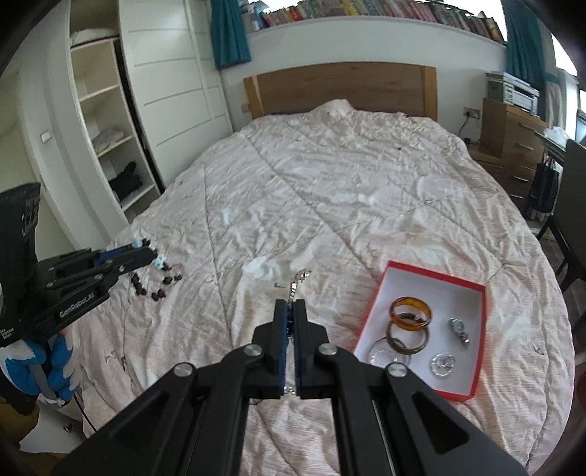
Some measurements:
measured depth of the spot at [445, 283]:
33.7 cm.
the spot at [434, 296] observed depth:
34.1 cm.
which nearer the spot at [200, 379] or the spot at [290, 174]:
The spot at [200, 379].
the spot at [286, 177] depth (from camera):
78.0 cm.
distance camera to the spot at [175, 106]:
119.2 cm.
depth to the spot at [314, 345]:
8.3 cm.
